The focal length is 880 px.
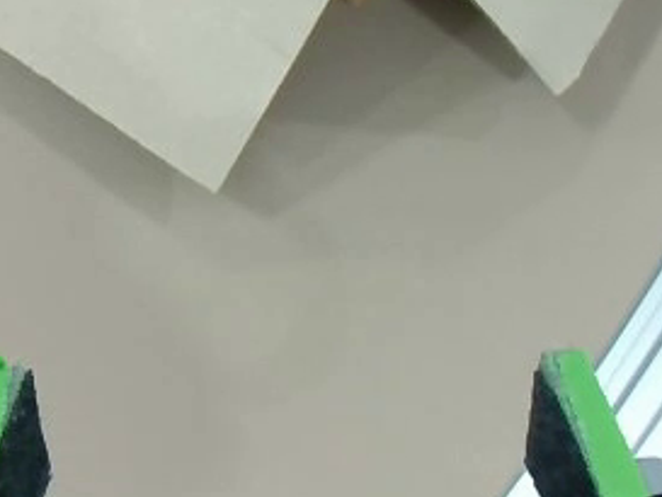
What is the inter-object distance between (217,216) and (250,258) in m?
0.025

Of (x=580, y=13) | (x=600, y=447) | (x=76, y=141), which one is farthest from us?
(x=76, y=141)

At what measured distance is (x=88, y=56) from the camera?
356 mm

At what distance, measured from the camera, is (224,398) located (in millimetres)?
406

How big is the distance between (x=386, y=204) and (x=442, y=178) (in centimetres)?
2.9

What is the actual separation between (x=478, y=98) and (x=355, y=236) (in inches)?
3.45

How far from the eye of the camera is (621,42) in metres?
0.412

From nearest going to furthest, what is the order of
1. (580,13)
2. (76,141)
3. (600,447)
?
(600,447) → (580,13) → (76,141)

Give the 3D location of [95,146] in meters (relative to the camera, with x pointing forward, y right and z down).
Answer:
(0.398, -0.110, -0.047)

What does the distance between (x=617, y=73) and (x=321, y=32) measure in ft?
0.483

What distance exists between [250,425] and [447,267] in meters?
0.117

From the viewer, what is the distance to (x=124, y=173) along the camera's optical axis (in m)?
0.400

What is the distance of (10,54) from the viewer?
39.4 cm

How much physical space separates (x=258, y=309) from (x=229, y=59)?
0.403ft

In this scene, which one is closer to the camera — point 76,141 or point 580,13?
point 580,13

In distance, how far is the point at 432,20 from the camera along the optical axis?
40.5 cm

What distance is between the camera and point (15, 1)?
13.86 inches

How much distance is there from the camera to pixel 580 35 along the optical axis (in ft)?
1.205

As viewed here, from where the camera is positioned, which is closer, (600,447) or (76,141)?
(600,447)

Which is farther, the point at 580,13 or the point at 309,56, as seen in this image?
the point at 309,56

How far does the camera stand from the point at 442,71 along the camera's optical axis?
0.407 meters

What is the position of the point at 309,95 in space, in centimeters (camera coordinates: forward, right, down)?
(40.4, -1.0, -7.1)

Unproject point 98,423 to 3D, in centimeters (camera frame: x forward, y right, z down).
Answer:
(40.3, -10.9, 8.5)
